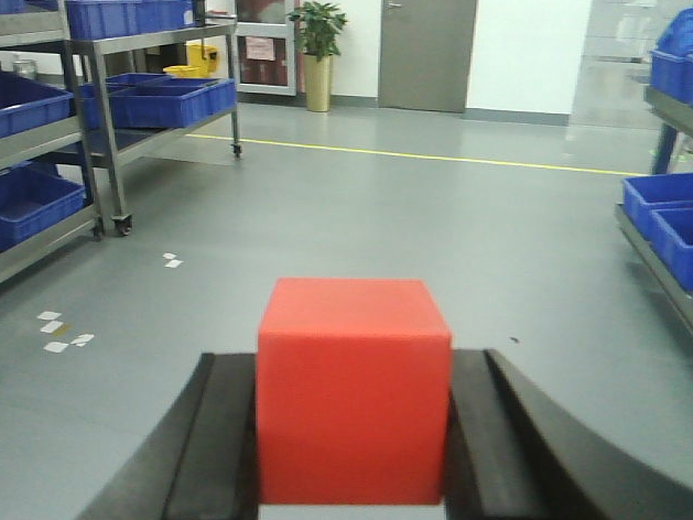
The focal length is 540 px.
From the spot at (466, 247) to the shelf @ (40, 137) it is 1.841 m.
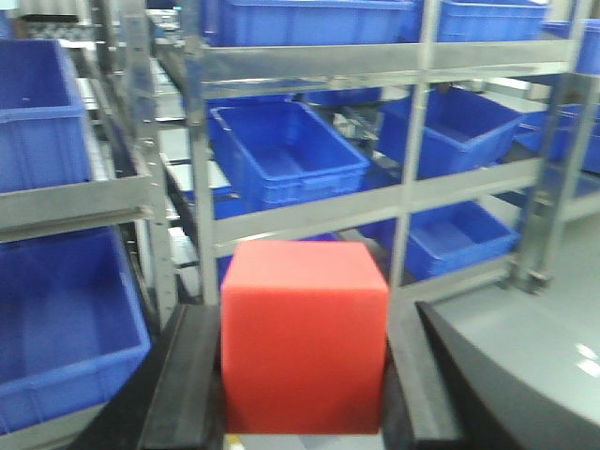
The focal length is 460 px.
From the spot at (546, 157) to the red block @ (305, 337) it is 1.996 m.
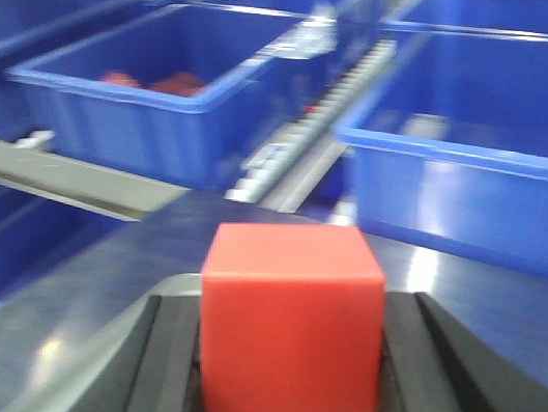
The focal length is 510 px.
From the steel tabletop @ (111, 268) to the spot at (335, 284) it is 0.520 m.
